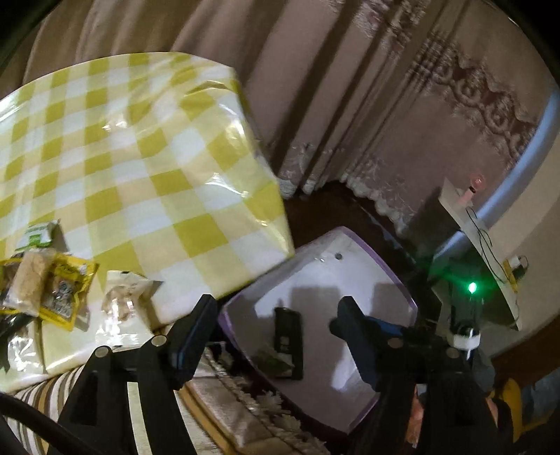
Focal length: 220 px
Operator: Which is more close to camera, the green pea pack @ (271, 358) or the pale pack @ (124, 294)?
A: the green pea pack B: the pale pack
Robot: B
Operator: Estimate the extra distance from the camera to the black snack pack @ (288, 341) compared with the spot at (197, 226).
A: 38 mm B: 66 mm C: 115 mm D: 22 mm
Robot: B
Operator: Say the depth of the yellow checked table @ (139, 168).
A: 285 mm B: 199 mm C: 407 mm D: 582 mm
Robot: A
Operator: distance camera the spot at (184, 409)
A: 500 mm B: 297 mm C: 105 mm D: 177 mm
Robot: C
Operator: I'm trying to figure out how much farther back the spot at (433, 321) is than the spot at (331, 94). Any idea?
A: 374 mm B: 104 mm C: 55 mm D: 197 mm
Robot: A
